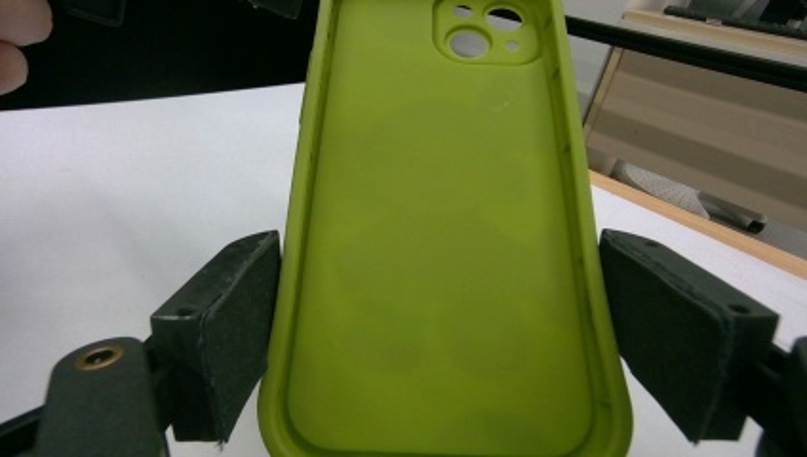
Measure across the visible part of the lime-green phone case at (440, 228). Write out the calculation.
Physical size ≈ 6.5 cm
Endpoints: (288, 228), (592, 228)
Apparent size = 592 - 288 = 304 px
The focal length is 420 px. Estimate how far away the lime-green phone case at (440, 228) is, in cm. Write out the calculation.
Distance from the camera = focal length * physical size / apparent size = 420 * 6.5 / 304 = 9.0 cm
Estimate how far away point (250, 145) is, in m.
0.384
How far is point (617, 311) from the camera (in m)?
0.080
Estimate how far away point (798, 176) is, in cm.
108.6
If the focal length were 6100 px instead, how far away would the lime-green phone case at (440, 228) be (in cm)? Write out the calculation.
Distance from the camera = focal length * physical size / apparent size = 6100 * 6.5 / 304 = 130.4 cm
